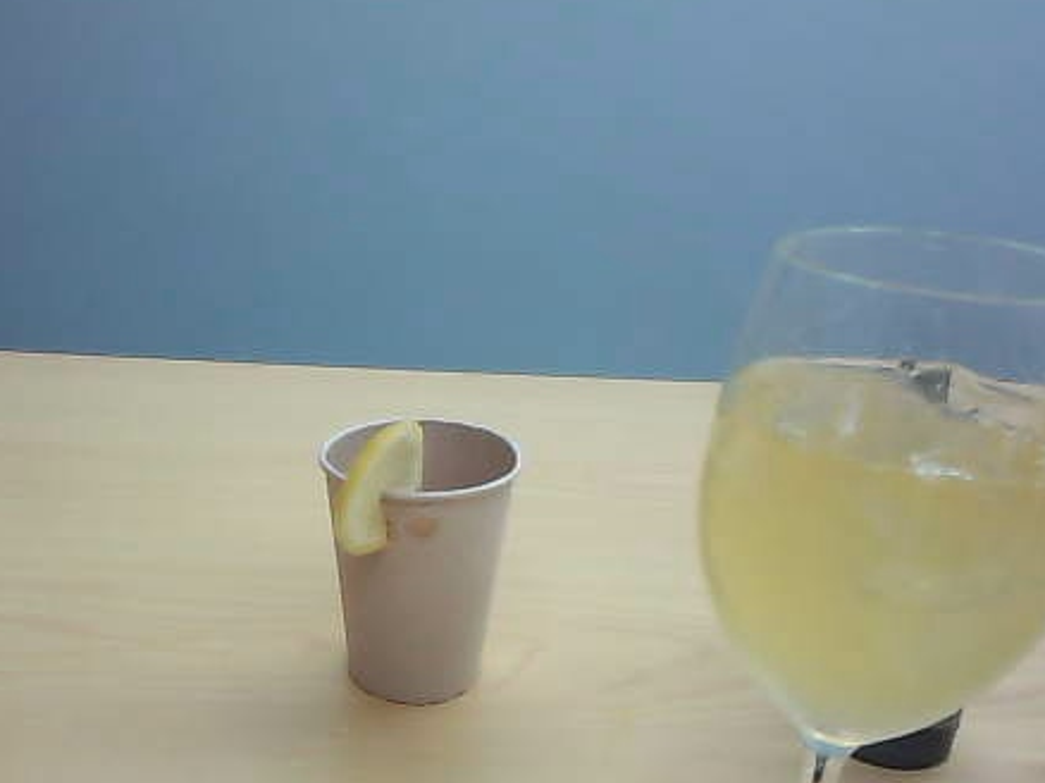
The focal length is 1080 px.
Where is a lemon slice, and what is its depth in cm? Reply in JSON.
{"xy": [387, 464], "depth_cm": 35.9}
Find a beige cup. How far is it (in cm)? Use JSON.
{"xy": [413, 595], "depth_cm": 38.7}
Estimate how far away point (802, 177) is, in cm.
73.4
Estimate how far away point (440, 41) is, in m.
0.703
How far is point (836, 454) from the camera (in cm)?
20.9
